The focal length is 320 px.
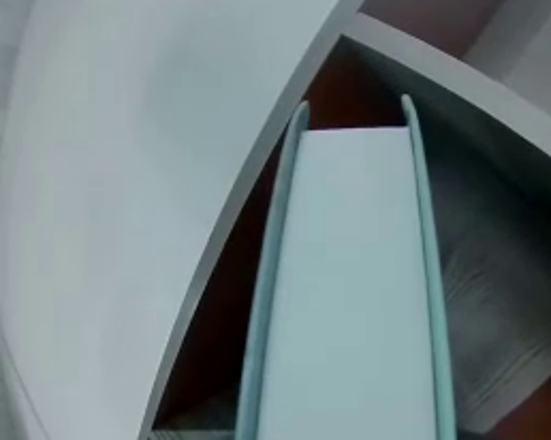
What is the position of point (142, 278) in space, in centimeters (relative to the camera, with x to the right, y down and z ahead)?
(-19.0, 7.8, 45.5)

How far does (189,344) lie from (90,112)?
52.7cm

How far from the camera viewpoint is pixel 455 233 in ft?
0.690

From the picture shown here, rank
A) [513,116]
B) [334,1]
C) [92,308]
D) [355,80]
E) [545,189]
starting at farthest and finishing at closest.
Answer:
[92,308], [334,1], [355,80], [545,189], [513,116]

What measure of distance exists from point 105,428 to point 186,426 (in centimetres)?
57.0

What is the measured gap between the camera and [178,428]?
24.5 centimetres

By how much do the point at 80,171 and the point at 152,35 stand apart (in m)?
0.284

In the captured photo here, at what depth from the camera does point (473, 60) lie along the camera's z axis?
0.667 ft

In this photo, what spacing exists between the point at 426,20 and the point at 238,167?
0.724 ft

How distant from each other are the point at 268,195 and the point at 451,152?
0.136 meters

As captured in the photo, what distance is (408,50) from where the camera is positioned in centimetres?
10.9

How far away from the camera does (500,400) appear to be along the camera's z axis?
0.179m

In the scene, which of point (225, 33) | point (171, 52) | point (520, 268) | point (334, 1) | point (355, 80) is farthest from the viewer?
point (171, 52)

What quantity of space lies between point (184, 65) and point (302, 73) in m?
0.307

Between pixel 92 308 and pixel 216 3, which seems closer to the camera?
pixel 216 3

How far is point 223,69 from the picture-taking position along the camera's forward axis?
351 mm

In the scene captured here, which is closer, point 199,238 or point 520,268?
point 520,268

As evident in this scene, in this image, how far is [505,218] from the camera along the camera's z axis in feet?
0.614

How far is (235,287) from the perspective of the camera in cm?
20.4

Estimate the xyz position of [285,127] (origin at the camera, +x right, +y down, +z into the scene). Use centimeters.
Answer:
(0.3, -4.2, 14.8)

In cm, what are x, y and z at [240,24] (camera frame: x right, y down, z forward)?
(-4.5, -21.0, 33.9)

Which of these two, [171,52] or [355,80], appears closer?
[355,80]

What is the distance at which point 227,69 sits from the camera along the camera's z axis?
0.347 metres
